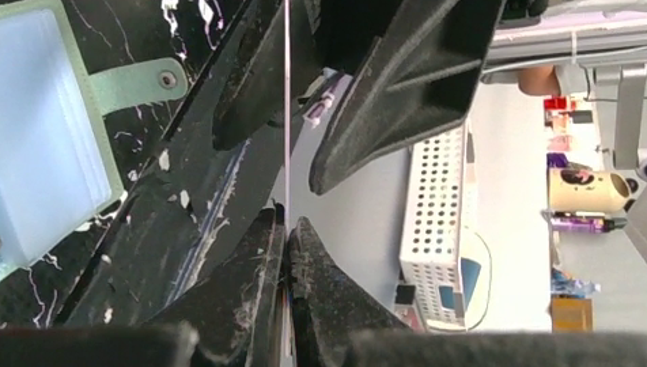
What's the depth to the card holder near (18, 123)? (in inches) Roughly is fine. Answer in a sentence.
The camera is separated from the card holder near (18, 123) by 9 inches.
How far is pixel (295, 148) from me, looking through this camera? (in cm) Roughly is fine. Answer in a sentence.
From the viewpoint of this photo, pixel (295, 148) is 52 centimetres away.
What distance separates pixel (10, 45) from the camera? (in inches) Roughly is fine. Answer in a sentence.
Measured from the camera, pixel (10, 45) is 9 inches away.
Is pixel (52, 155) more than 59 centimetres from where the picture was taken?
Nope
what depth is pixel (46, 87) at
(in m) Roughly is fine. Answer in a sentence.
The z-distance from the camera to pixel (46, 87) is 0.25 metres.
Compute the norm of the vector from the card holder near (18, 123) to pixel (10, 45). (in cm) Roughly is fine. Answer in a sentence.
The 3D distance between the card holder near (18, 123) and pixel (10, 45) comes to 3 centimetres.
